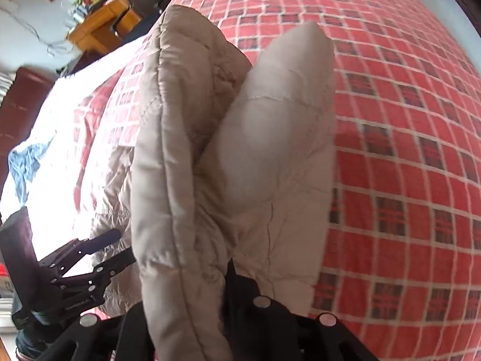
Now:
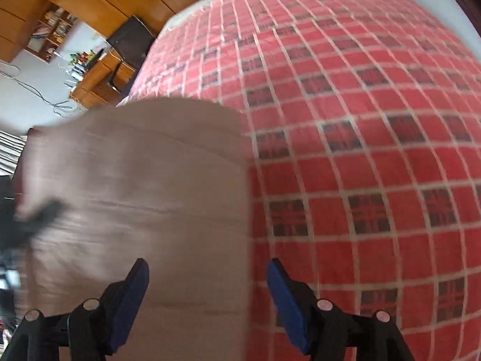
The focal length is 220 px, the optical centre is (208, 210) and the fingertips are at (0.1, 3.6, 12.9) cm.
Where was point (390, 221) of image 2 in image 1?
[406, 227]
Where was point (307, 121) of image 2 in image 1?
[348, 116]
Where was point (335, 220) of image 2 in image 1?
[364, 215]
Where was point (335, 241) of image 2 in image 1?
[360, 234]
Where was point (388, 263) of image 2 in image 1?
[399, 263]
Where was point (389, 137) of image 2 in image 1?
[417, 156]
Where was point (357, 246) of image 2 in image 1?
[378, 243]
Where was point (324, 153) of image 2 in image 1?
[361, 152]
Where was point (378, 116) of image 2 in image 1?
[411, 134]
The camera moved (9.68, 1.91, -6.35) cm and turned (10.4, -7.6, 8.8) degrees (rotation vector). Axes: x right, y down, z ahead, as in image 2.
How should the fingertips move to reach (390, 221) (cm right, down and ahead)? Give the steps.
Same point in image 1: (406, 227)
Lens distortion: too large to triangulate
Depth: about 16.3 cm
Right of the camera: about 18.3 cm
Down from the camera: about 1.1 cm
From the fingertips = (right, down, depth) - fingertips = (18.3, 1.1, 16.3) - (0.1, 3.6, 12.9) = (18.2, -2.5, 3.4) cm
Between the fingers? no
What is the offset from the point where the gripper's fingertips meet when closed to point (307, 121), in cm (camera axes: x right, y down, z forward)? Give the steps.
Same point in image 1: (348, 116)
Lens distortion: too large to triangulate
Depth: about 24.8 cm
Right of the camera: about 12.9 cm
Down from the camera: about -11.5 cm
From the fingertips = (right, down, depth) - fingertips = (12.9, -11.5, 24.8) - (0.1, 3.6, 12.9) = (12.8, -15.1, 11.9) cm
Between the fingers? no
